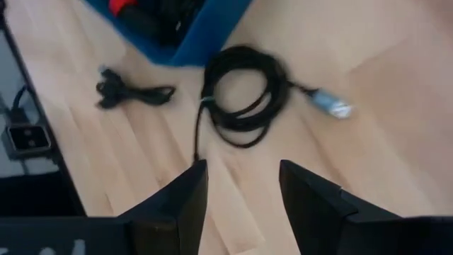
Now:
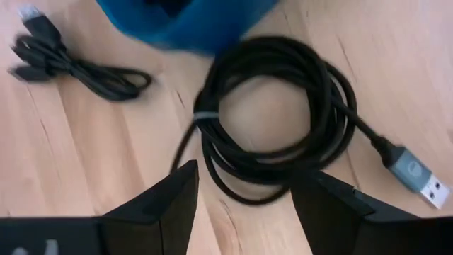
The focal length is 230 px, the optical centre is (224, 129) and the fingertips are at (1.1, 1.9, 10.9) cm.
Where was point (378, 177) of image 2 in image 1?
[313, 111]
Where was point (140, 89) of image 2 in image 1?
[169, 95]
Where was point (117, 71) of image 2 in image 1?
[155, 89]
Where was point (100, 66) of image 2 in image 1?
[144, 89]
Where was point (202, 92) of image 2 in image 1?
[203, 86]
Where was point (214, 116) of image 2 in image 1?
[212, 99]
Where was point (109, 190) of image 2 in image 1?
[162, 164]
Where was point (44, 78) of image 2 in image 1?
[114, 104]
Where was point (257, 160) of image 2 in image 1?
[241, 116]
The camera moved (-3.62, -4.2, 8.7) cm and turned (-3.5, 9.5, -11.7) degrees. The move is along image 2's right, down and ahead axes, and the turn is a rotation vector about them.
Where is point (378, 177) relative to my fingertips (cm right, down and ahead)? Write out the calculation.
In image 1: (313, 111)
Lens distortion: small
Corrected for the turn = (313, 111) rotated by (3.5, -9.5, 11.7) degrees = (275, 112)
Shift in x = 275 - 378 = -103 px
Pixels from centre = 275 - 224 = 51 px
Depth = (focal length * move right - pixels from centre * move ahead) / shift = (230 * (-3.62) - 51 * 8.7) / (-103) = (-832.6 - 443.7) / (-103) = -1276.3 / (-103) = 12.4 cm
Right of the camera = (x - centre x) * depth / focal length = (378 - 224) * 12.4 / 230 = 8.3 cm
Down from the camera = (y - centre y) * depth / focal length = (177 - 129) * 12.4 / 230 = 2.6 cm
Offset = (right, down, depth) - fingertips = (8.3, 2.6, 12.4) - (1.1, 1.9, 10.9) = (7.2, 0.7, 1.5) cm
If I closed now, would that point be between the fingertips? no
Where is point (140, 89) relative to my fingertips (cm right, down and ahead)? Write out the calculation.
In image 1: (169, 95)
Lens distortion: small
Corrected for the turn = (169, 95) rotated by (3.5, -9.5, 11.7) degrees = (136, 63)
Shift in y = 63 - 89 = -26 px
Pixels from centre = 63 - 129 = -66 px
Depth = (focal length * move down - pixels from centre * move ahead) / shift = (230 * (-4.2) - (-66) * 8.7) / (-26) = (-966 - (-574.2)) / (-26) = -391.8 / (-26) = 15.1 cm
Right of the camera = (x - centre x) * depth / focal length = (140 - 224) * 15.1 / 230 = -5.5 cm
Down from the camera = (y - centre y) * depth / focal length = (89 - 129) * 15.1 / 230 = -2.6 cm
Offset = (right, down, depth) - fingertips = (-5.5, -2.6, 15.1) - (1.1, 1.9, 10.9) = (-6.6, -4.5, 4.2) cm
If I closed now, would that point be between the fingertips? no
